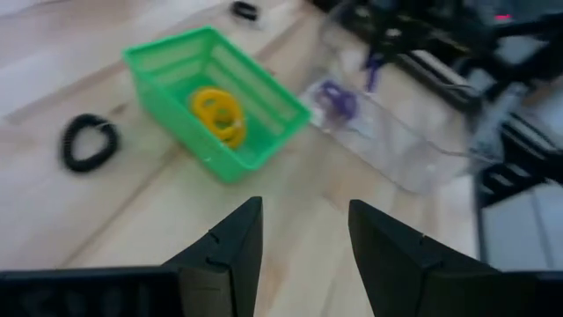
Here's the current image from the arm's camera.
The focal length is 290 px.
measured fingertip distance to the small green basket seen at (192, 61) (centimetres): 28.1
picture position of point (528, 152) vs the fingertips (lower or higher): higher
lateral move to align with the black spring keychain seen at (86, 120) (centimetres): 18.9 left
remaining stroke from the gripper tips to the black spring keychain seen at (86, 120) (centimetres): 15.4
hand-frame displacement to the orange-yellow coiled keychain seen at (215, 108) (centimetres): 8.5 left, 0.4 up, 21.2 forward
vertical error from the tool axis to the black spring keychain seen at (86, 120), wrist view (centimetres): 0.4 up
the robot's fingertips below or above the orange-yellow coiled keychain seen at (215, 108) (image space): below
